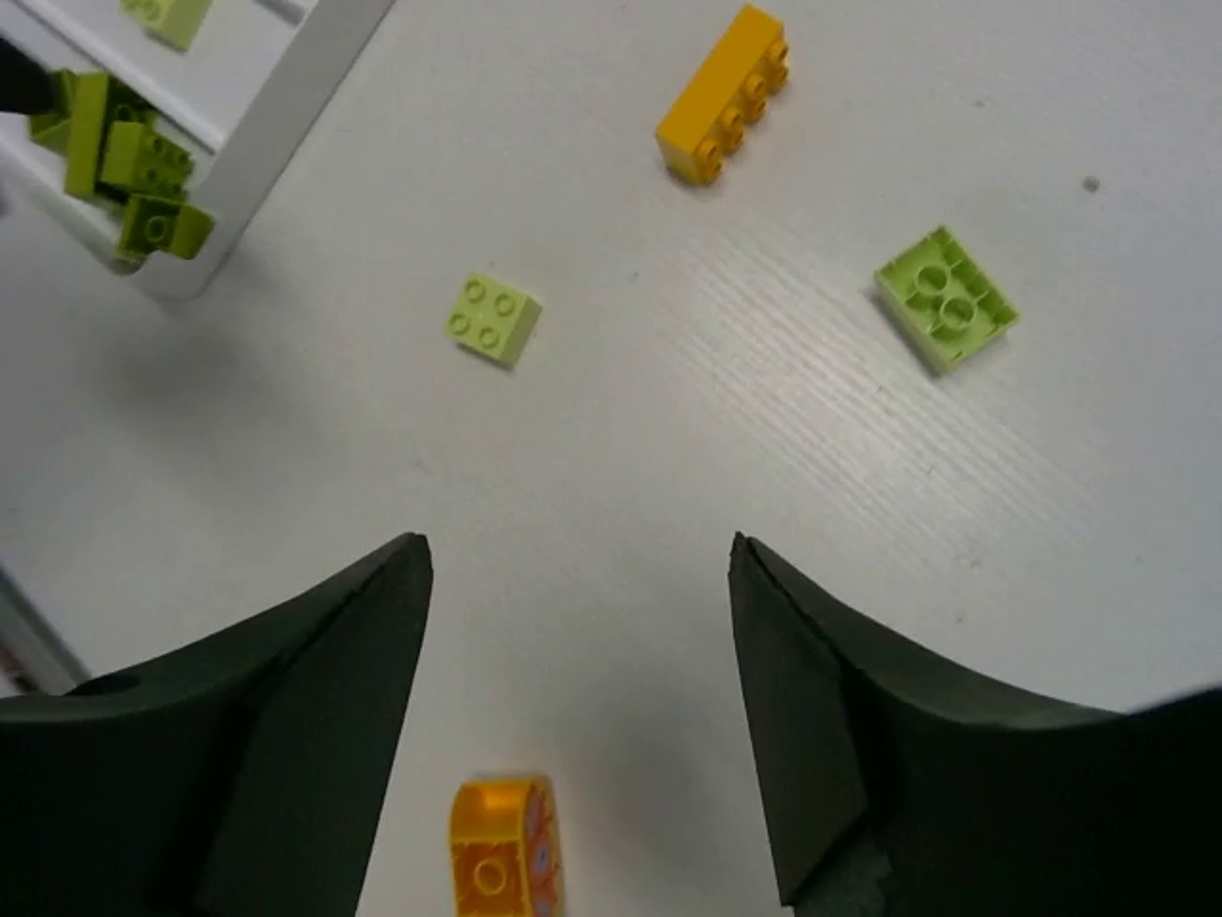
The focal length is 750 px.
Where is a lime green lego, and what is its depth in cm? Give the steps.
Pixel: (944, 304)
Edge pixels: (907, 251), (980, 349)
Size in pixels = √((980 − 907)² + (349 − 251)²) = 122 px
Real size ≈ 4.8 cm
Depth = focal length × real size / size in pixels = 750 × 4.8 / 122 = 29.5 cm
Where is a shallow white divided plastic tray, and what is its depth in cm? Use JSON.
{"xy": [302, 46], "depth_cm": 35.6}
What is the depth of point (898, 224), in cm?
31.2
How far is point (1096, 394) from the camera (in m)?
0.289
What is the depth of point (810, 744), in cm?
9.4
